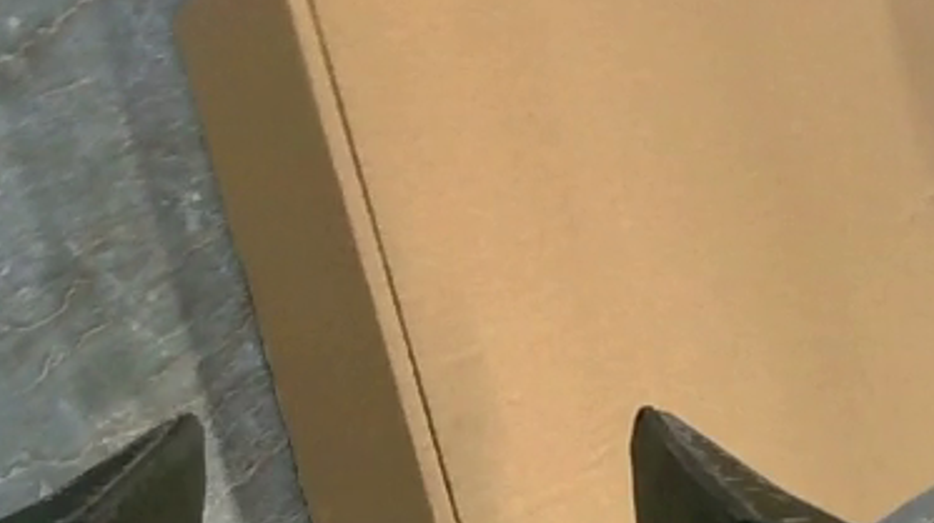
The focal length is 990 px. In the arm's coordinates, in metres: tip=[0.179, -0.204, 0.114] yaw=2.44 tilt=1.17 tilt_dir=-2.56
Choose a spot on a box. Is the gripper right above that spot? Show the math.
Box: at (567, 166)
Going straight down, the gripper lands at: (184, 471)
Gap right in the picture ~ 0.067 m
Gap up in the picture ~ 0.070 m
Picture right, in the arm's axes = (cos(yaw), sin(yaw)) = (cos(2.44), sin(2.44)) = (-0.764, 0.645)
Picture up, in the arm's axes = (-sin(yaw), cos(yaw)) = (-0.645, -0.764)
Move = gap right * picture right + gap up * picture up = 0.067 * (-0.764, 0.645) + 0.070 * (-0.645, -0.764) = (-0.096, -0.010) m
Target = tip + move = (0.179, -0.204) + (-0.096, -0.010) = (0.083, -0.214) m
Length of the move = sqrt((-0.096)**2 + (-0.010)**2) = 0.097 m
Lined up (within 0.02 m)? 0.097 >= 0.02, so no
